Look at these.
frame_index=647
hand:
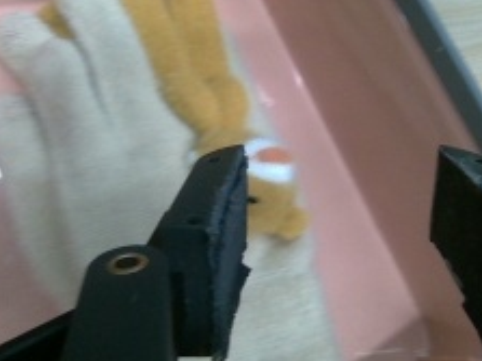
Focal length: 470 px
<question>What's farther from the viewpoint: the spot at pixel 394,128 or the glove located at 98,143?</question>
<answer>spot at pixel 394,128</answer>
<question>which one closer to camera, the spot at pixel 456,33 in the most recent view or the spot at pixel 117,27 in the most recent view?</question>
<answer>spot at pixel 117,27 in the most recent view</answer>
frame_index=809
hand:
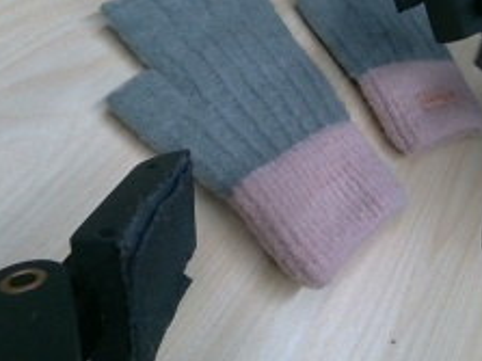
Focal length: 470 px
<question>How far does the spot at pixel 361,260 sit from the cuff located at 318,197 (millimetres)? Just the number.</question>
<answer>41</answer>
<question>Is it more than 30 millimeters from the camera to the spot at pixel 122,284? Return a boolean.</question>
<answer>True</answer>
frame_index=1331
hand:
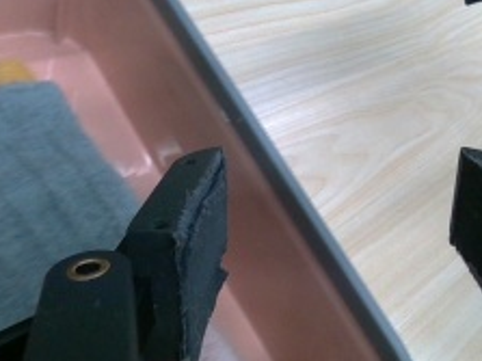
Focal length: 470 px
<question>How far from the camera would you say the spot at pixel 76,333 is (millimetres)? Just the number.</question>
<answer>58</answer>
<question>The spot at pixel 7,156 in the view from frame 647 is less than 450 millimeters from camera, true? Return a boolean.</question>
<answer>True</answer>
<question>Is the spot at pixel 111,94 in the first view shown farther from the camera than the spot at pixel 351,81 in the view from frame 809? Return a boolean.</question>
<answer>False</answer>
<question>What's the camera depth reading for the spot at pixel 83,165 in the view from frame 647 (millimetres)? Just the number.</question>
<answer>161</answer>
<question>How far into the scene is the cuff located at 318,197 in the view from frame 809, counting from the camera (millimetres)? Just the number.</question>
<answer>197</answer>
